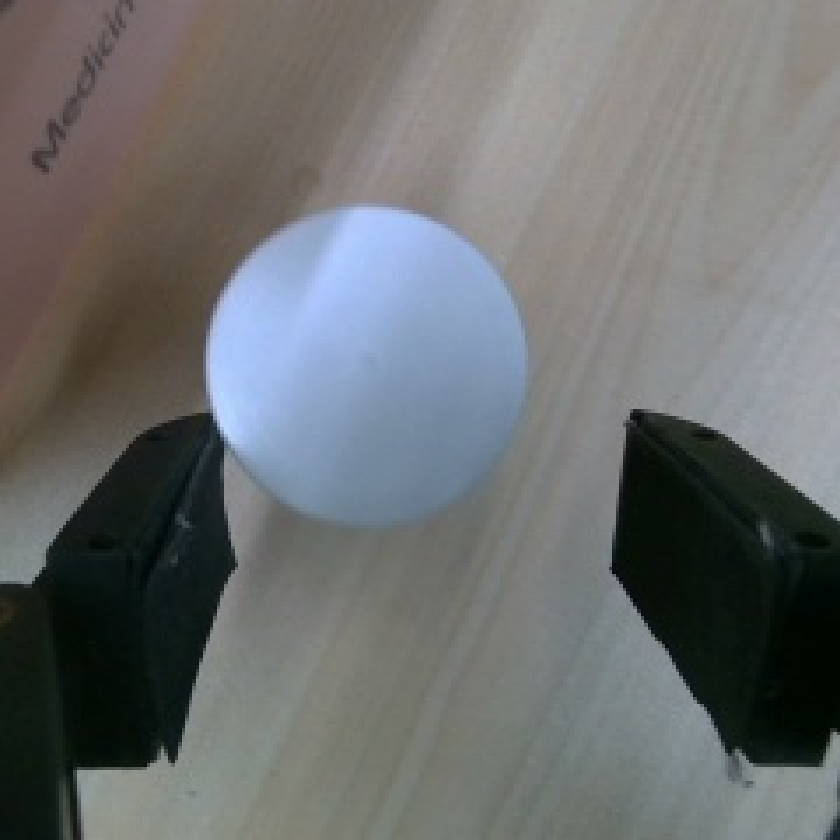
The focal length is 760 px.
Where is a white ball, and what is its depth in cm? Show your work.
Pixel: (369, 362)
Edges: (367, 208), (367, 523)
Size in the image = 523 - 208 = 315 px
True size: about 3.5 cm
Depth = focal length * true size / size in the image = 760 * 3.5 / 315 = 8.4 cm
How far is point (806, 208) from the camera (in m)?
0.15
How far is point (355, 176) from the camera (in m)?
0.15
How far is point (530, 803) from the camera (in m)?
0.15
